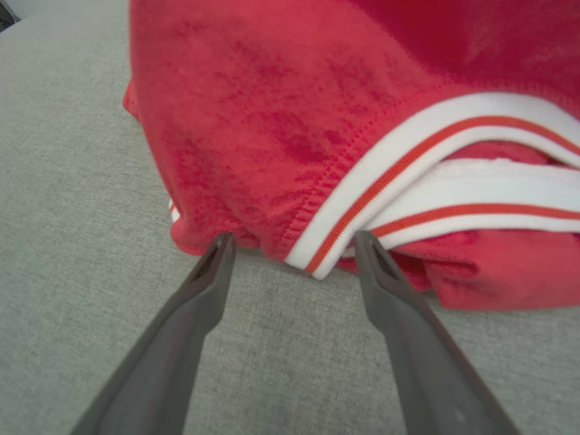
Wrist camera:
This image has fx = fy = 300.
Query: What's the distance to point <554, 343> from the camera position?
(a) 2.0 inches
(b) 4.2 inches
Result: (b)
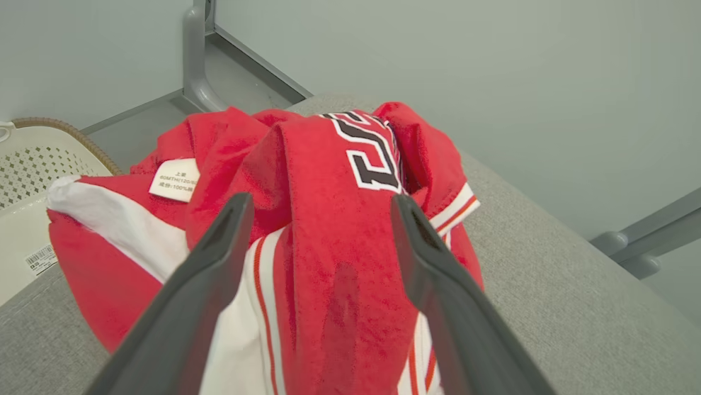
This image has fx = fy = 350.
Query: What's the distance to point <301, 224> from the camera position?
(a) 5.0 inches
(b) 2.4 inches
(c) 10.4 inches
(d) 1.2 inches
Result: (a)
